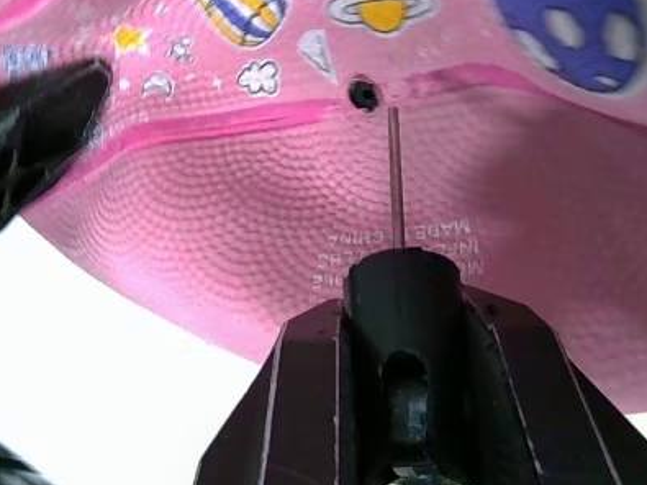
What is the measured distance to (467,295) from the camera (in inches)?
3.78

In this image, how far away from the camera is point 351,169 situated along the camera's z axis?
0.12m

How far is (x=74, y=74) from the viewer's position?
0.417 ft

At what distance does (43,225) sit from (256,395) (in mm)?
103

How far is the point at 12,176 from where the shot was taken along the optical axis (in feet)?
0.43

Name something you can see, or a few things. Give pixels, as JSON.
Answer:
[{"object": "needle", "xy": [393, 166]}]

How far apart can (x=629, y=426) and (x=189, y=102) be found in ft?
0.33

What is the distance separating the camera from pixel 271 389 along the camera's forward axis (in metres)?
0.07

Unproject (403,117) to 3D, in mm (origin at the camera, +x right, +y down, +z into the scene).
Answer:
(15, -23, 117)

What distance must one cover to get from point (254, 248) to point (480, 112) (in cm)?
5.1

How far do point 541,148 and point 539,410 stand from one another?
52mm

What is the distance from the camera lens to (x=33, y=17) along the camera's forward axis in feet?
0.36

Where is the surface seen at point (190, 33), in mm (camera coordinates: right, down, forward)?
(-25, -40, 125)

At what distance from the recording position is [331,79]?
12.0cm

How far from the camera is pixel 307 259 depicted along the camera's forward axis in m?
0.13

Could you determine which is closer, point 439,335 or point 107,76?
point 439,335

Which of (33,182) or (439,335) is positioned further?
(33,182)
